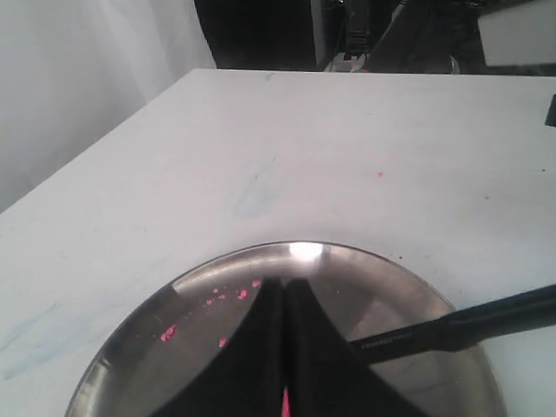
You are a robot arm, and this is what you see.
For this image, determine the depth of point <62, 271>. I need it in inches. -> It's about 16.9 in away.
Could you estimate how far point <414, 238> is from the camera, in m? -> It's about 0.387 m away.
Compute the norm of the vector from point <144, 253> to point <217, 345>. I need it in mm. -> Approximately 138 mm.
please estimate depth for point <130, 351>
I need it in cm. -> 33.2 cm, roughly.
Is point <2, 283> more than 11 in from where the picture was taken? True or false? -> True.
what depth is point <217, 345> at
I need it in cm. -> Looks like 33.3 cm.
